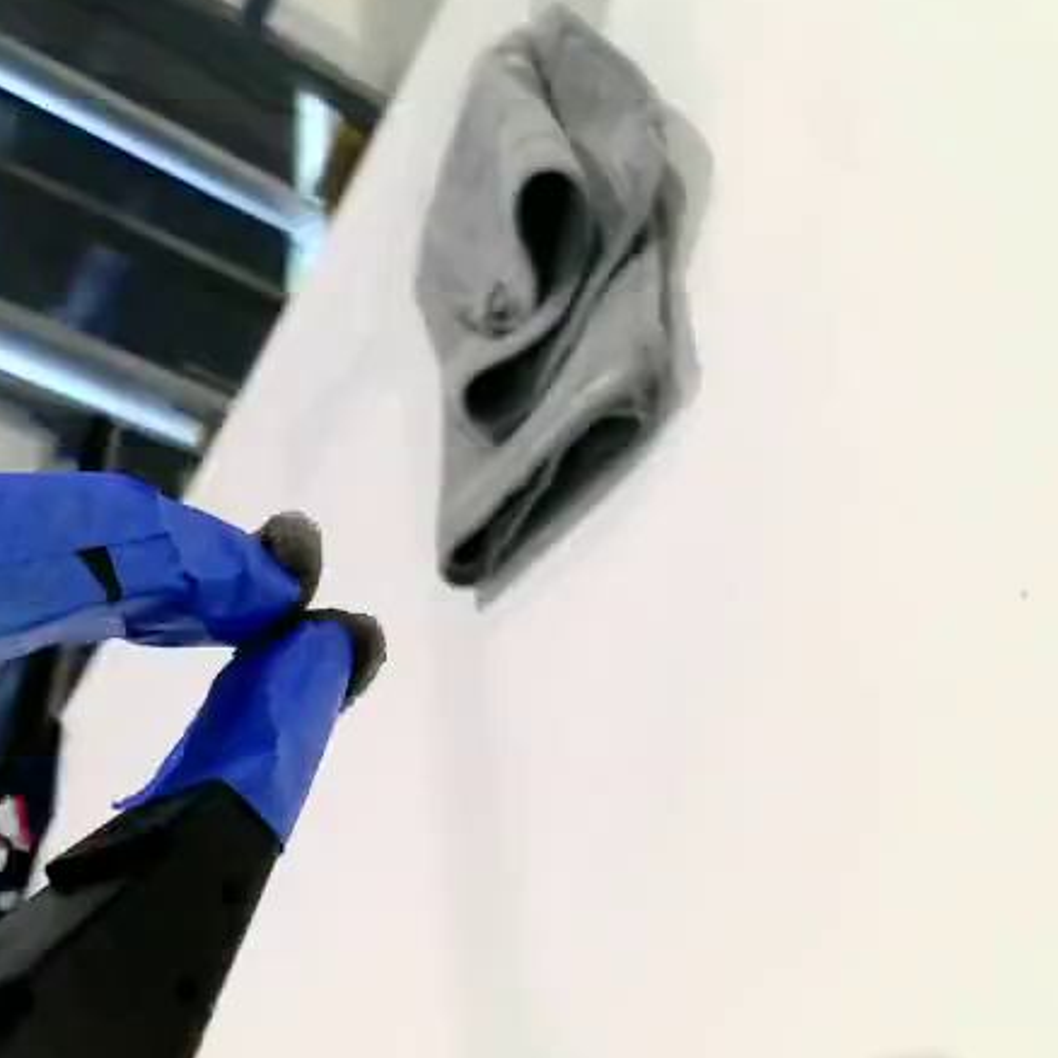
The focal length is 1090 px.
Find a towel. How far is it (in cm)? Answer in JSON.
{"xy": [556, 204], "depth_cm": 34.8}
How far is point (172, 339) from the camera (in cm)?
305.7
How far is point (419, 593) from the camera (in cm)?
41.2
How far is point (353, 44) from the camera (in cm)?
275.2
